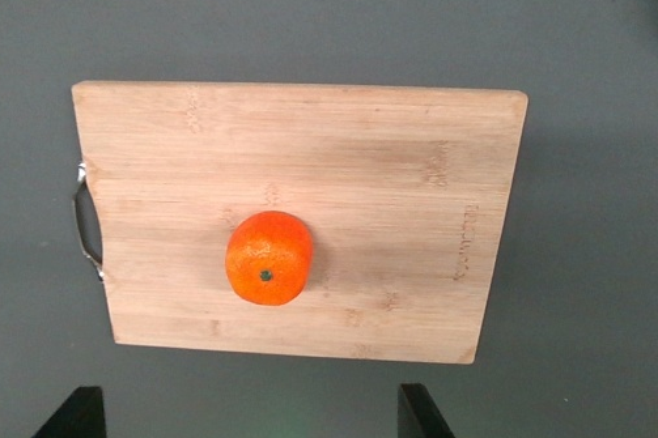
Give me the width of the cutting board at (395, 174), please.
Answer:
32.6 cm.
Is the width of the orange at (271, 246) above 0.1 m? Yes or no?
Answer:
No.
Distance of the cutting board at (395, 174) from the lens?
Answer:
38.4 cm.
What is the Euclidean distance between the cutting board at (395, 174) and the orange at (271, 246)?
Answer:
11.0 cm.
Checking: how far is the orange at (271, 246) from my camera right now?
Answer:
36.6 cm.
